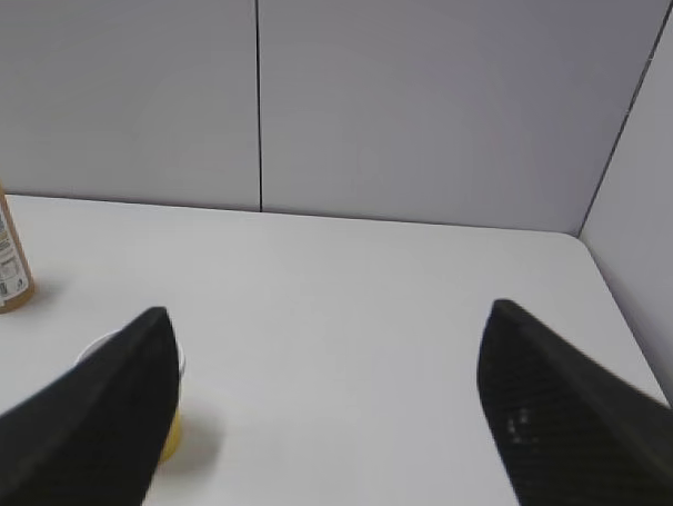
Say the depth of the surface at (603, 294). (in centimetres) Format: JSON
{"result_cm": 56.4}
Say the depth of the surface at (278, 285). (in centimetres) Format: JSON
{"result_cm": 55.3}
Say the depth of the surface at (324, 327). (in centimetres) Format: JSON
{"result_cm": 51.0}
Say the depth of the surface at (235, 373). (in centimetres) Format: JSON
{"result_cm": 46.5}
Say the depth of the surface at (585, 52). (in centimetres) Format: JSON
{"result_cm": 53.4}
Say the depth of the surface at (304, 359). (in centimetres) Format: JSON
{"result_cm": 47.9}
